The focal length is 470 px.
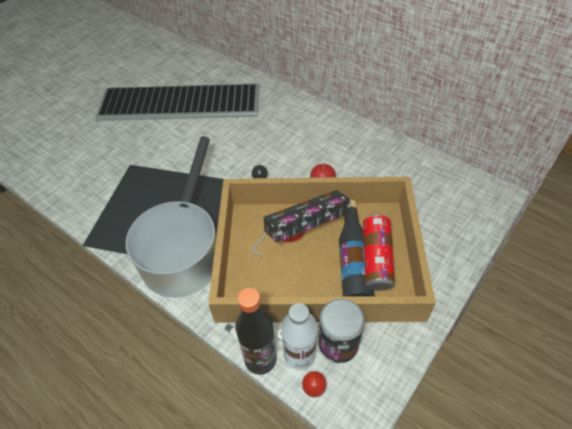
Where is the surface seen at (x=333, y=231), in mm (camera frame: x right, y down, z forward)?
(102, 36, 1015)

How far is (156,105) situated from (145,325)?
0.90 m

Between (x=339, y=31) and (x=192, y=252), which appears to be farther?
(x=339, y=31)

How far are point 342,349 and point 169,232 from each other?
1.506 ft

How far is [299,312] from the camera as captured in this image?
0.72 metres

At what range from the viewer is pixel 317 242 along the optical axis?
1.00m

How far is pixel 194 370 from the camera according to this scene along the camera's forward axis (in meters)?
1.68

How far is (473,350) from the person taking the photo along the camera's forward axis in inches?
66.78

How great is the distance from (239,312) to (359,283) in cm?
22.6

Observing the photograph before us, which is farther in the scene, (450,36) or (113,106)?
(113,106)

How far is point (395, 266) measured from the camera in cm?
95.7

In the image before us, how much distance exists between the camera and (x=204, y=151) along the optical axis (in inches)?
40.10

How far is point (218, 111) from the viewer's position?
125.3cm

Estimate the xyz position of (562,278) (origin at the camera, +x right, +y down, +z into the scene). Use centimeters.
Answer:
(109.1, 25.3, 186.5)

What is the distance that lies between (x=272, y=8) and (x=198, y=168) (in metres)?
0.49

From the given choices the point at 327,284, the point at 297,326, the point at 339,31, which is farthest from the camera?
the point at 339,31

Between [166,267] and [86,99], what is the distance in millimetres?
643

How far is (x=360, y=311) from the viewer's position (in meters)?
0.78

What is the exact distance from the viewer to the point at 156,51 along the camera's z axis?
1459 mm

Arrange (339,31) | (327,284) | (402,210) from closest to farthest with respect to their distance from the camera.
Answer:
(327,284), (402,210), (339,31)

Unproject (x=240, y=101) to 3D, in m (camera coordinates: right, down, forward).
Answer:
(-0.123, -0.306, 1.275)

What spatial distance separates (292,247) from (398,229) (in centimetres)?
23.1

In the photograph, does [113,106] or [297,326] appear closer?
[297,326]
